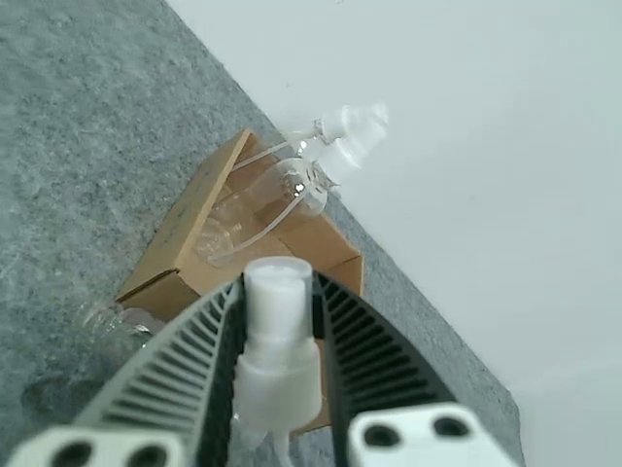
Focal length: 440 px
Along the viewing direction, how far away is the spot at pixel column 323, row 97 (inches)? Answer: 18.6
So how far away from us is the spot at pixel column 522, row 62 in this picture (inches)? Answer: 16.5
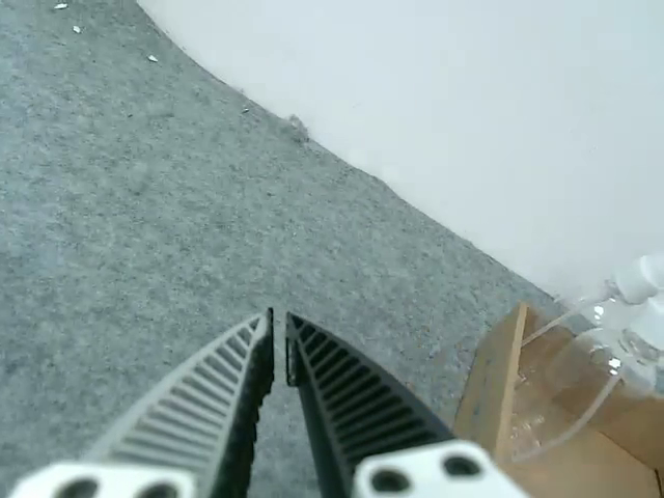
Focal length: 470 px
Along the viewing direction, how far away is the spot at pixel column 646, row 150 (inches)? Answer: 15.5
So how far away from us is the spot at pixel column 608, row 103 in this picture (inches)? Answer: 15.3
